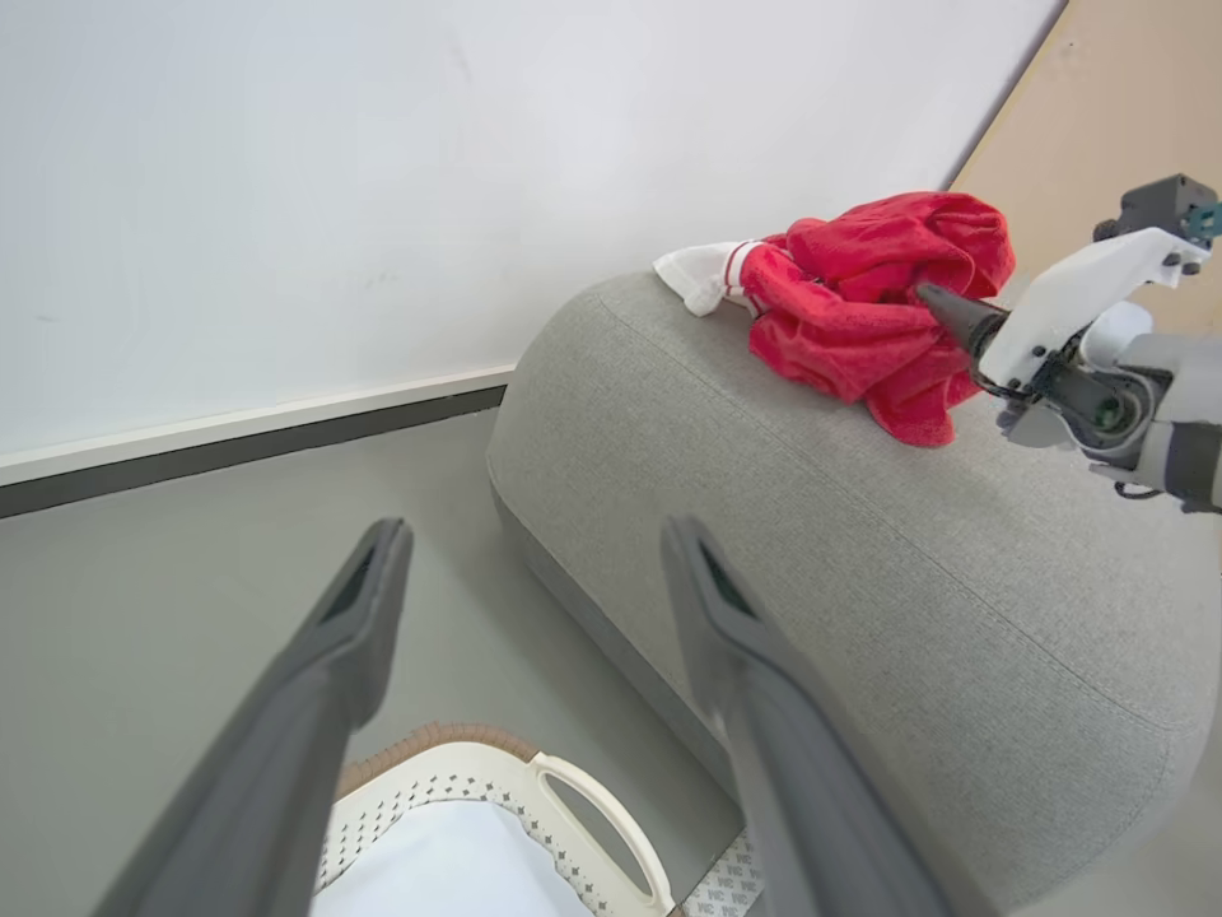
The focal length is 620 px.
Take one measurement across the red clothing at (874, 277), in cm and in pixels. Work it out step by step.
True size: about 15.5 cm
Opposite edges: (838, 397), (899, 195)
Size in pixels = sqrt((899 - 838)^2 + (397 - 195)^2) = 211 px
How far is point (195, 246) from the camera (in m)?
0.535
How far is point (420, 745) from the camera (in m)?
0.382
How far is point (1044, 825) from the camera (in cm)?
35.1
